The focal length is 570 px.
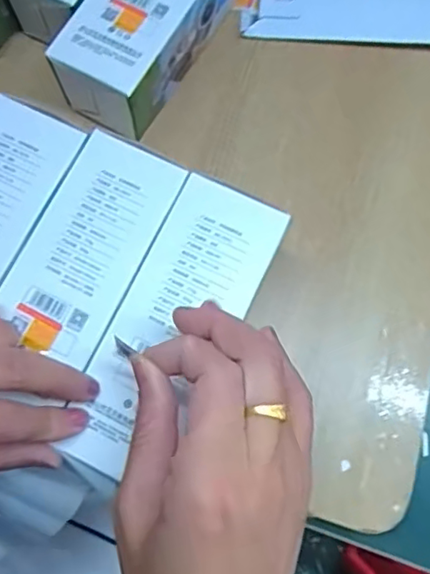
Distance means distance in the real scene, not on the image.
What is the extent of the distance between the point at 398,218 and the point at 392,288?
5.3 cm

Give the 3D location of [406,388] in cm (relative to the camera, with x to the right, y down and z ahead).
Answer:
(12.8, 6.7, 39.4)

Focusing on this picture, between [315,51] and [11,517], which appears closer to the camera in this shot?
[11,517]

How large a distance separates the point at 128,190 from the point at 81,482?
180 millimetres

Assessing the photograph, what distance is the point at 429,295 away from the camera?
40.9 centimetres

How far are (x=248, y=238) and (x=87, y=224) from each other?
0.098m

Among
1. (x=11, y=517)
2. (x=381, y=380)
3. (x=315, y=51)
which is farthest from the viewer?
(x=315, y=51)

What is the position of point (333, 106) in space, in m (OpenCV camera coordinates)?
(0.092, -0.140, 0.431)

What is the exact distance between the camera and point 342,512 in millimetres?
380

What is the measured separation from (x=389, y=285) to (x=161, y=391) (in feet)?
0.720

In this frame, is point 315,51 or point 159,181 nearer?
point 159,181

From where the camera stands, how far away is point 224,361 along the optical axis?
0.243 meters

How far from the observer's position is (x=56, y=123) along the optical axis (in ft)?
1.146

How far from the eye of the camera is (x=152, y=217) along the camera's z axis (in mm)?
340

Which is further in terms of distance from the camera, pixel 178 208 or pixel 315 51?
pixel 315 51

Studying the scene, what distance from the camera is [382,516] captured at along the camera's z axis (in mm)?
378

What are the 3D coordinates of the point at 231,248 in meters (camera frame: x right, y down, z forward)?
(0.009, -0.024, 0.338)

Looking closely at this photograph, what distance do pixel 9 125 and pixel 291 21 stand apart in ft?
0.792

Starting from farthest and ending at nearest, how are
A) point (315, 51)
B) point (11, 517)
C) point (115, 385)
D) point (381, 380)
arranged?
1. point (315, 51)
2. point (381, 380)
3. point (11, 517)
4. point (115, 385)

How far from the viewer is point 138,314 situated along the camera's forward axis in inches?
12.93

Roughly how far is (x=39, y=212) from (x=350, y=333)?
0.729 ft

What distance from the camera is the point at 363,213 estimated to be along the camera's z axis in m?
0.416

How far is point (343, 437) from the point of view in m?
0.389
